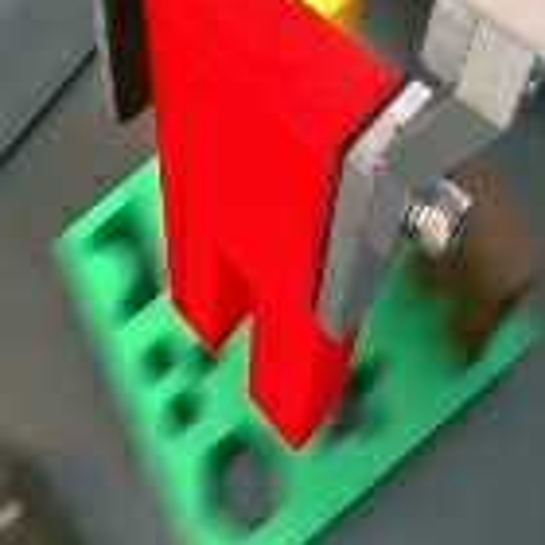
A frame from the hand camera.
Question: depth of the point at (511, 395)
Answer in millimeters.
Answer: Estimated at 432mm.

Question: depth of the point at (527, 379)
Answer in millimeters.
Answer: Estimated at 434mm.

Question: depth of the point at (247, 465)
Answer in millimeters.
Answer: Estimated at 424mm.

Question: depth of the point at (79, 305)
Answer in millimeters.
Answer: Estimated at 472mm.

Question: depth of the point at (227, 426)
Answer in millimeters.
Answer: Estimated at 388mm.

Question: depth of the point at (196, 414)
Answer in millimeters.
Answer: Estimated at 423mm.

